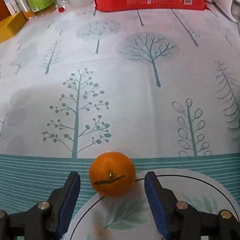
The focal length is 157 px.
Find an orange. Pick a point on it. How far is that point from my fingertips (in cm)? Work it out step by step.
Where the fingertips would meet: at (113, 177), depth ≈ 12.9 cm
Orange: at (111, 174), depth ≈ 11.7 cm
Ahead = object depth - fingertip depth = 11.7 - 12.9 = -1.2 cm
Right of the fingertips ≈ -0.1 cm
Down from the fingertips ≈ -0.6 cm
Total distance = √(ahead² + right² + down²) = √((-1.2)² + (-0.1)² + (-0.6)²) = 1.3 cm
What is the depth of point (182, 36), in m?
0.212
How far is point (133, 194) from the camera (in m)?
0.139
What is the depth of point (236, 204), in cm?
11.5
